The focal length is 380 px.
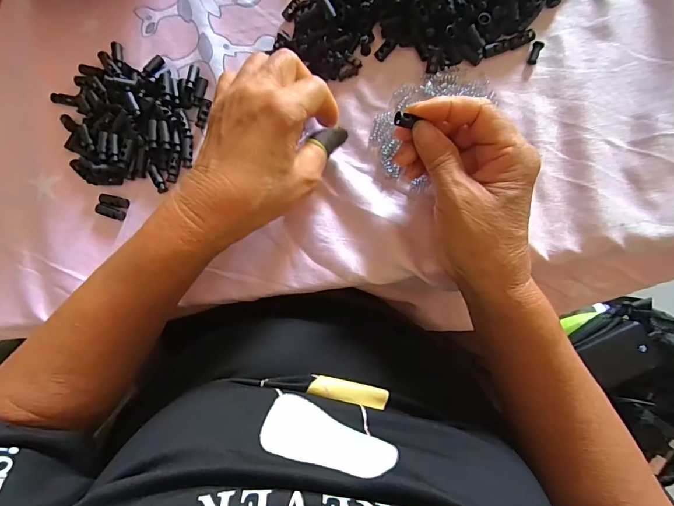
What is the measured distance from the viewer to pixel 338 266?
303 mm

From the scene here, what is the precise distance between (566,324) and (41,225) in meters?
0.694

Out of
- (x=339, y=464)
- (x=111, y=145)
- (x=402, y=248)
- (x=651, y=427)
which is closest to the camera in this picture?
(x=339, y=464)

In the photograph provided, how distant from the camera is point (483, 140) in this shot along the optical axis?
0.782 feet

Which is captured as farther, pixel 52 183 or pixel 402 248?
pixel 52 183

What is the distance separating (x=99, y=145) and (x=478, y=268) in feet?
1.049

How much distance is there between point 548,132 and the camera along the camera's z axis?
293mm

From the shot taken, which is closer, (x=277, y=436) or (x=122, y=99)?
(x=277, y=436)

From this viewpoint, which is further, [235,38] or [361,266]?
[235,38]

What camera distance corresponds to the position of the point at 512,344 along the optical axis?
0.256 metres

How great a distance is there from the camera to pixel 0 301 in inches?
13.49

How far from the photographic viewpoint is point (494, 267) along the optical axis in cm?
23.7

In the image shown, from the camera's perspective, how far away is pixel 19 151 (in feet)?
1.127

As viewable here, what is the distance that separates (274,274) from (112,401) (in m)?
0.149

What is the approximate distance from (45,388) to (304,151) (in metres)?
0.226

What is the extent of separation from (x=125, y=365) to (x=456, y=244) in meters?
0.244

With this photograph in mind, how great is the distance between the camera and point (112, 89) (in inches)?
12.90

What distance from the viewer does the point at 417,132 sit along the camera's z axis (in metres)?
0.247

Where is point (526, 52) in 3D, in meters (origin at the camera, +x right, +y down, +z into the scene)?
(0.148, -0.156, 0.299)

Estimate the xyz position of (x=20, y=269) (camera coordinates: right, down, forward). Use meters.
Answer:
(-0.281, 0.015, 0.341)

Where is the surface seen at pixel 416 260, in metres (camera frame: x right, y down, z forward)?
(0.061, 0.006, 0.293)

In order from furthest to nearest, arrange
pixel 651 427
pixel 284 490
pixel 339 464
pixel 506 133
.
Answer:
1. pixel 651 427
2. pixel 506 133
3. pixel 339 464
4. pixel 284 490

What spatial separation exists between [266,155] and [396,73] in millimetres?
148
